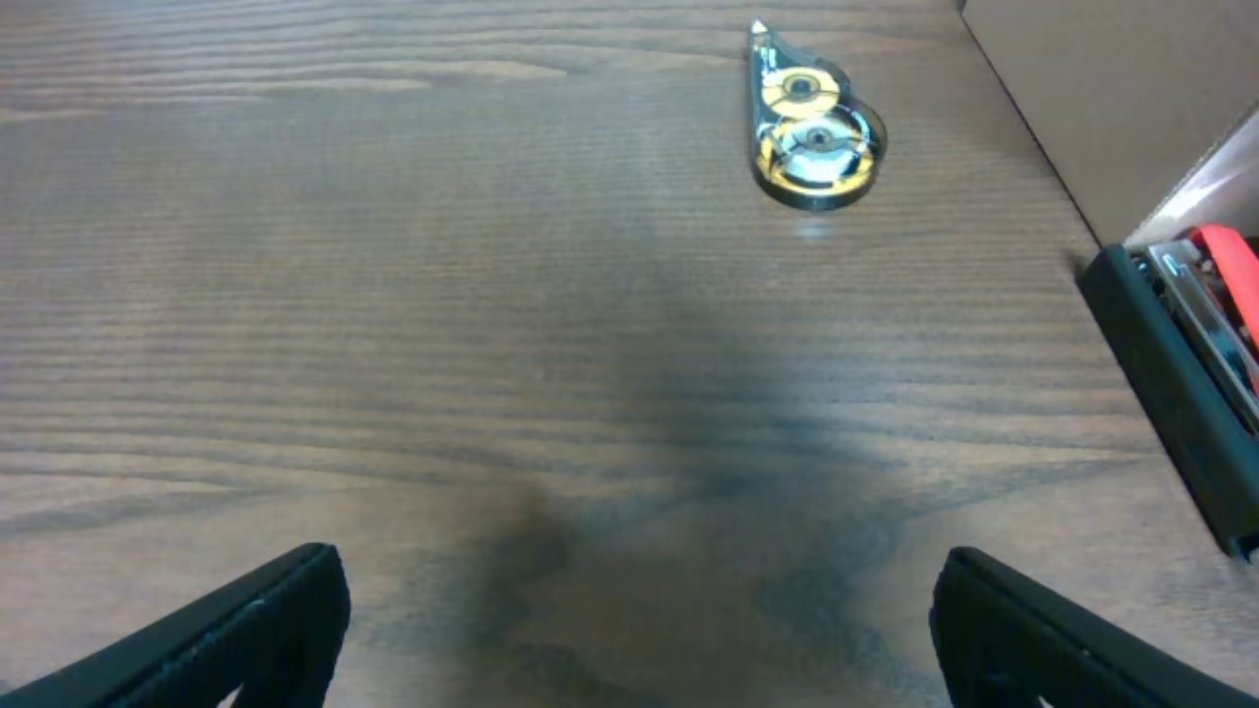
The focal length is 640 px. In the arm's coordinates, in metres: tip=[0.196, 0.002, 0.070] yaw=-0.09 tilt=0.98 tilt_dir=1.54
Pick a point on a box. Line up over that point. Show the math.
Box: at (1130, 71)
Where the gripper would land: (656, 638)
Error right in the picture ≈ 0.142 m
Error up in the picture ≈ 0.148 m
Picture right, in the arm's axes = (cos(yaw), sin(yaw)) = (cos(-0.09), sin(-0.09)) = (0.996, -0.090)
Picture up, in the arm's axes = (-sin(yaw), cos(yaw)) = (0.090, 0.996)
Move = error right × picture right + error up × picture up = 0.142 × (0.996, -0.090) + 0.148 × (0.090, 0.996) = (0.155, 0.135) m
New position = tip + move = (0.196, 0.002) + (0.155, 0.135) = (0.351, 0.137) m
Length of the move = √(0.155² + 0.135²) = 0.206 m
Already lined up (within 0.02 m)? 0.206 ≥ 0.02, so no
